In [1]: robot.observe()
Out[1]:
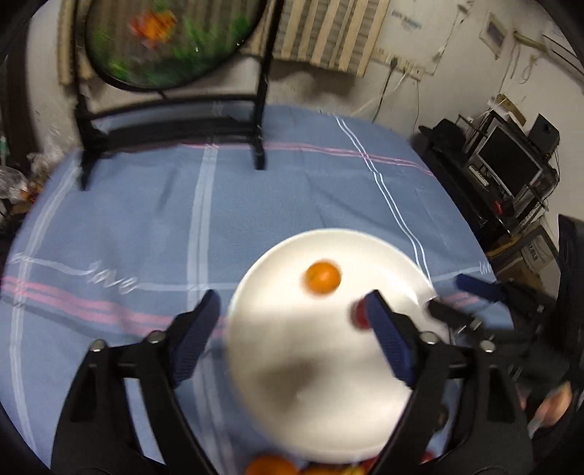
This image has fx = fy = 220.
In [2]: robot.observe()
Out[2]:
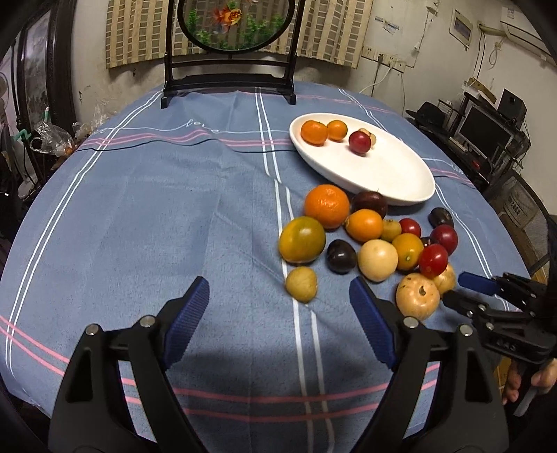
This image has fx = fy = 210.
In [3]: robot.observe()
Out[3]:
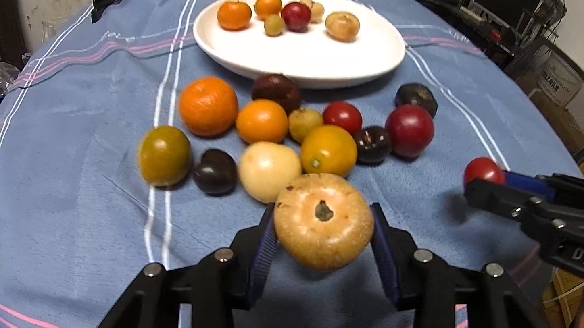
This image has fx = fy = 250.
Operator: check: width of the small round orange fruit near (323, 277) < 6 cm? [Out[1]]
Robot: Yes.
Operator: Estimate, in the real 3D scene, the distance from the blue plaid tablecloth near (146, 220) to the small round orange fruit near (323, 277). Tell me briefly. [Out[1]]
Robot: Best guess: 23.4 cm.
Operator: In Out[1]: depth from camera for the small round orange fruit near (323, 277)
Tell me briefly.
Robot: Somewhere near 21.6 cm.
